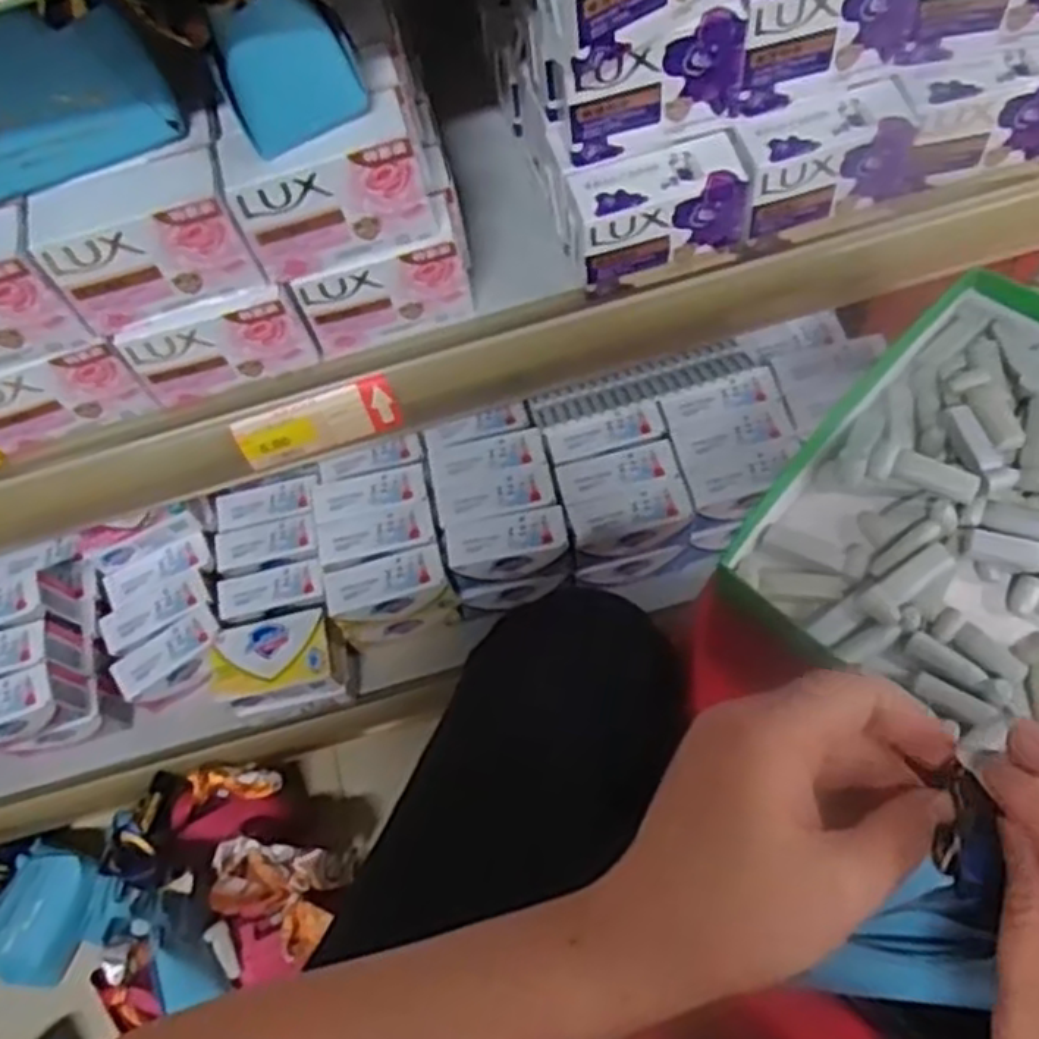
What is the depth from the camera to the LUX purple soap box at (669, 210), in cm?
51.7
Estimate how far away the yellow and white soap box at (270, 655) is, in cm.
80.3
